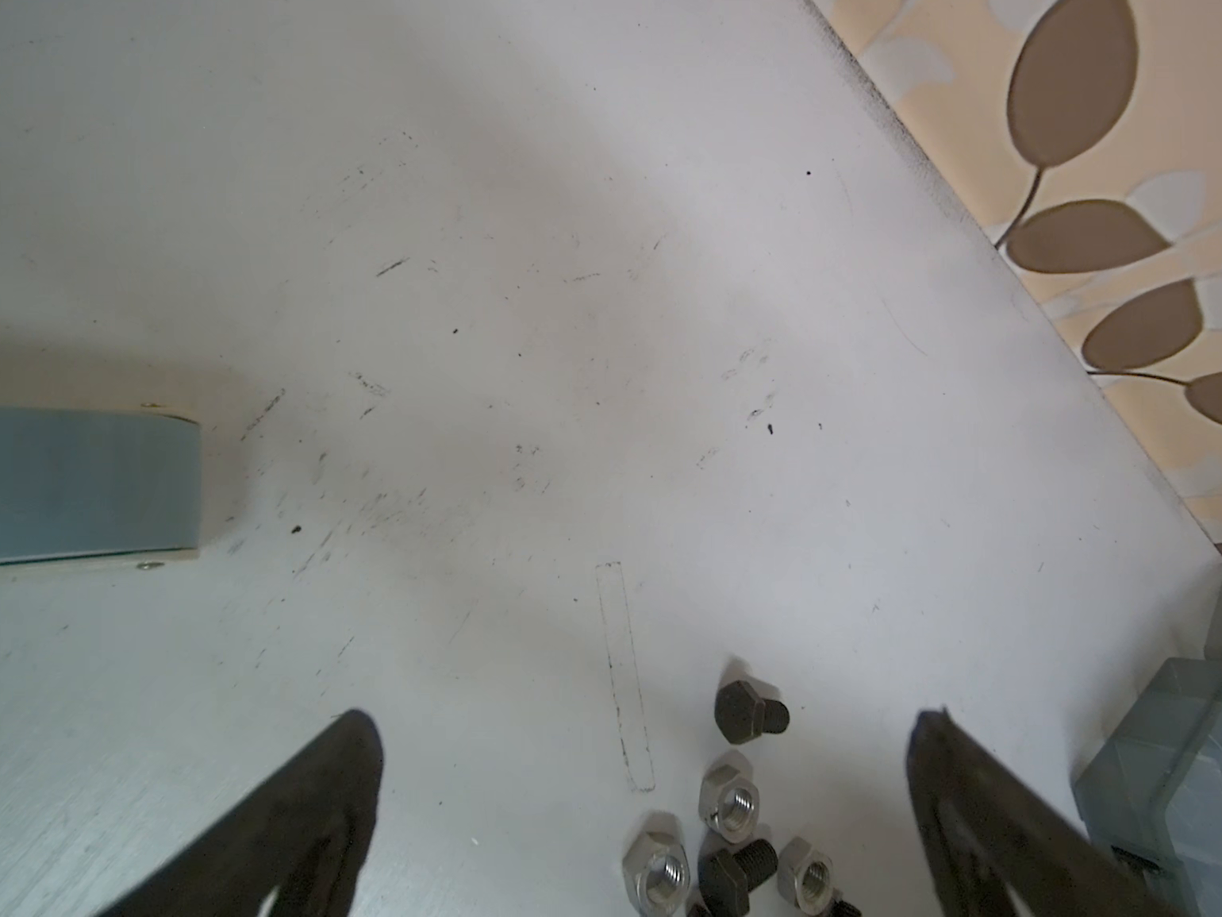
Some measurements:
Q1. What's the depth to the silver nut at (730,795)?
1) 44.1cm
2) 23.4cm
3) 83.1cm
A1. 2

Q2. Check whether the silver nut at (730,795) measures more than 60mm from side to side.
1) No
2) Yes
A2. 1

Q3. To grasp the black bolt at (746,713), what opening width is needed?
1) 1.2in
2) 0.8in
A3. 1

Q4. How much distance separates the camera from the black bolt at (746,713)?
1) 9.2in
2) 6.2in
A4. 1

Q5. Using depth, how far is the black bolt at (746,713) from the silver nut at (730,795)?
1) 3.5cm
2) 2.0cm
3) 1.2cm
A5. 1

